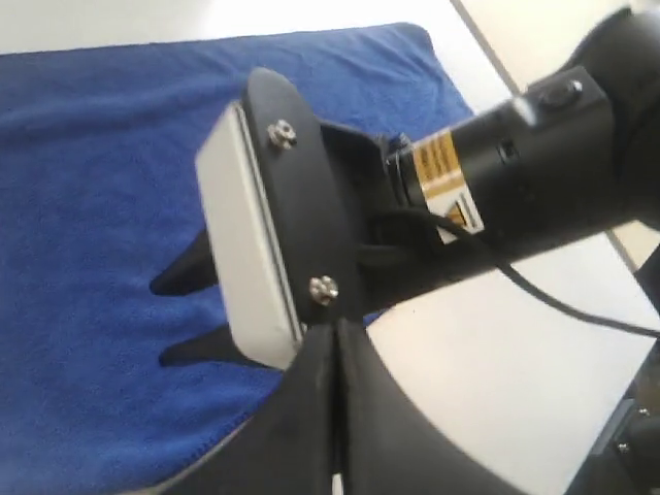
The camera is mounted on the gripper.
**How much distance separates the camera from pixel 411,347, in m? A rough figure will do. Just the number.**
0.41

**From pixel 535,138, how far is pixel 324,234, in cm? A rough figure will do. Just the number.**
7

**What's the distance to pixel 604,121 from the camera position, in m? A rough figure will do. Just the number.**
0.15

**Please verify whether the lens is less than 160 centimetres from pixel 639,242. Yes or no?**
Yes.

